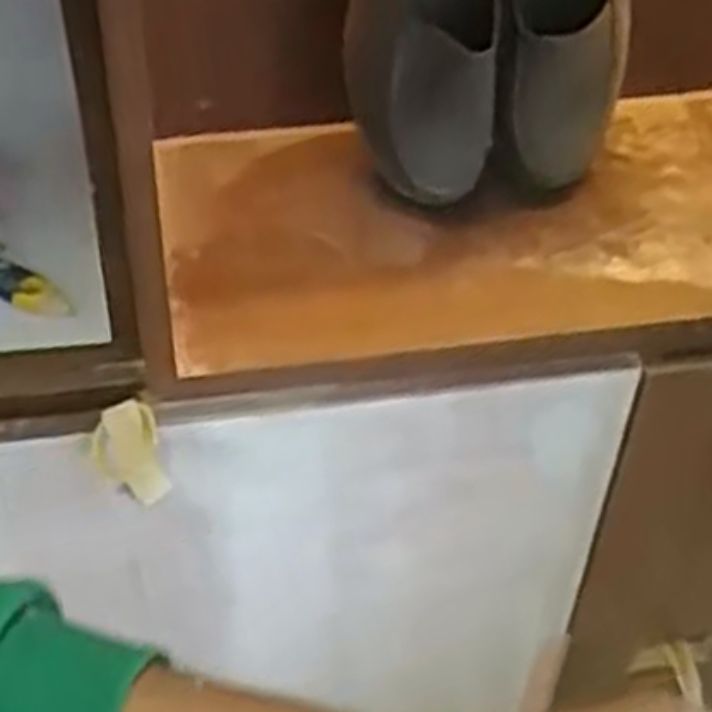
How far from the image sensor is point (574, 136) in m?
0.995

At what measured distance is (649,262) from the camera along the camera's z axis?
38.80 inches

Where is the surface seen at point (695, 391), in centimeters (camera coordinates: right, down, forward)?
(25.0, 2.6, 97.7)

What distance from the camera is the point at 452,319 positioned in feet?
3.036

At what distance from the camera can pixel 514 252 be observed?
38.27 inches

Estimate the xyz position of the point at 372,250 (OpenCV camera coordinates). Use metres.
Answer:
(0.012, -0.077, 0.977)

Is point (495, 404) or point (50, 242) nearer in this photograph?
point (495, 404)

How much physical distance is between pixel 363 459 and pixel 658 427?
231 millimetres

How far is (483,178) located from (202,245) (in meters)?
0.217

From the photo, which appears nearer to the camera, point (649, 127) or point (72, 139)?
point (72, 139)

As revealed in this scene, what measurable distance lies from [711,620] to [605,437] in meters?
0.343

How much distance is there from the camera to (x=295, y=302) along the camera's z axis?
942 mm

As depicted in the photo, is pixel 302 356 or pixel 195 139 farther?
pixel 195 139

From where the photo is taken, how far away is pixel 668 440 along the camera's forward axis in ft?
3.347

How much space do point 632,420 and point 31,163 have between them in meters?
0.490

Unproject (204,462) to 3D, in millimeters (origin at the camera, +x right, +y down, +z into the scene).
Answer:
(-104, 74, 916)

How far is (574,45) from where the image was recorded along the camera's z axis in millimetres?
937

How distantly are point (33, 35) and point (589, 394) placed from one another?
1.479 feet

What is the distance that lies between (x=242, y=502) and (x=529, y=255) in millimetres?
274

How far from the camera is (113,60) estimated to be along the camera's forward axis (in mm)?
779

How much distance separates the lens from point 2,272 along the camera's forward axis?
3.037 feet
